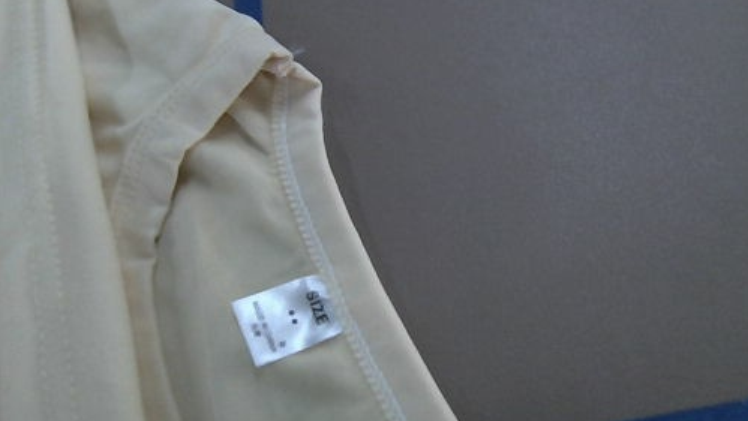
Can I get the width of the small white neck label @ 285,319 in cm?
2.7 cm
How far away does the small white neck label @ 285,319 sit from the point where this was shot in cm?
19.7 cm
